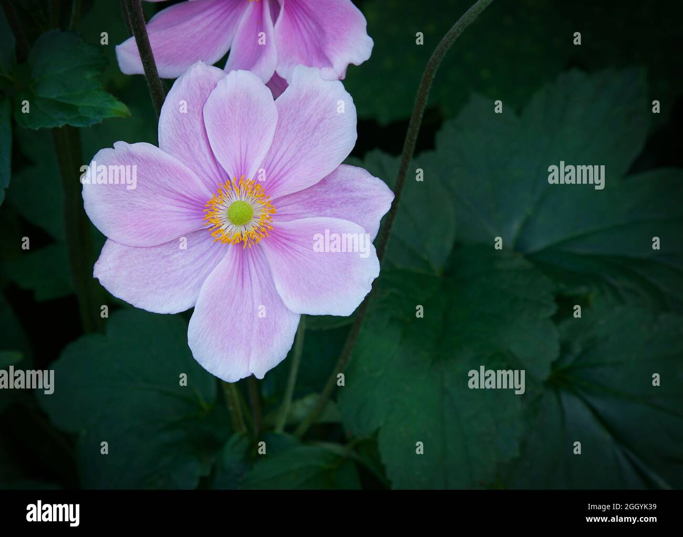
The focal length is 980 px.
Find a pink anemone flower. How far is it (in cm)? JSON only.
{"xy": [239, 214], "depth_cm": 23.6}
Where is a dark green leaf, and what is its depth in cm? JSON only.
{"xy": [440, 366], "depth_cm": 27.7}
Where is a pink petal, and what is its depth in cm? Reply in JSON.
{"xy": [241, 319], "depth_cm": 23.3}
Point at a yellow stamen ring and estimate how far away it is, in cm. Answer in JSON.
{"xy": [239, 213], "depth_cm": 23.6}
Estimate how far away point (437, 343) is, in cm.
28.2
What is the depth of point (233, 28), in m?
0.252
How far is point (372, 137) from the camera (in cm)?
35.5
